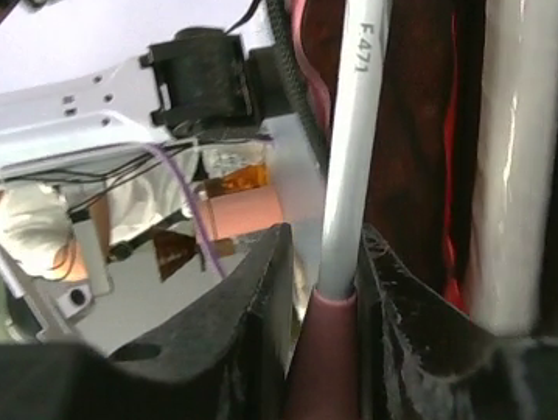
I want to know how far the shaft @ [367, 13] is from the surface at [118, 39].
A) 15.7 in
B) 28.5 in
B) 28.5 in
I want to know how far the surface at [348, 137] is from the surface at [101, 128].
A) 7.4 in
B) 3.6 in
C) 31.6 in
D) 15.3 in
D) 15.3 in
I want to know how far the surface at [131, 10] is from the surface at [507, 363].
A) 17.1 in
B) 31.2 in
B) 31.2 in
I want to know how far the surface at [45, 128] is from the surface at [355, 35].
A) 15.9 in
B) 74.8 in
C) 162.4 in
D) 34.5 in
A) 15.9 in
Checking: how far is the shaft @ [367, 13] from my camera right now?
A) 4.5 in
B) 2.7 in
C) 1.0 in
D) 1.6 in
A) 4.5 in
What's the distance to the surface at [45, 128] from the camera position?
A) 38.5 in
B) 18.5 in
B) 18.5 in
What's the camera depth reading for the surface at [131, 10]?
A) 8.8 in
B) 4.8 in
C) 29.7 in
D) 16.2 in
C) 29.7 in
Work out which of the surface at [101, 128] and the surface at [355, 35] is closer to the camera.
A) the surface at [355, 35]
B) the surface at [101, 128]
A) the surface at [355, 35]
